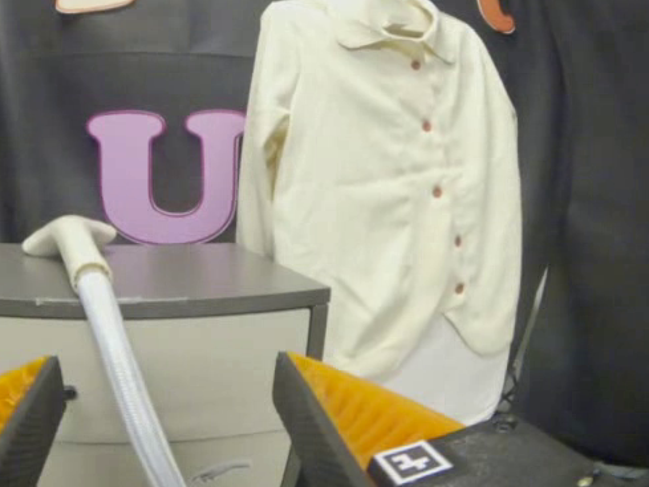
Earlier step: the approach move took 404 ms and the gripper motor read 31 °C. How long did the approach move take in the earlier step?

404 ms

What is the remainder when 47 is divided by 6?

The remainder is 5.

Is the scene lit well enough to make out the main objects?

Yes, the scene is lit well enough to make out the main objects, though the picture is a little soft.

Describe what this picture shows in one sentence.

A cream shirt hangs in front of a dark backdrop with colourful cutouts, beside a grey-topped cabinet with a pale hose-like object draped over it, and orange-padded gripper jaws show at the bottom.

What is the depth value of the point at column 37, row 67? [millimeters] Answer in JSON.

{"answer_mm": 596}

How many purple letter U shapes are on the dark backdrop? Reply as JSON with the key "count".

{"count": 1}

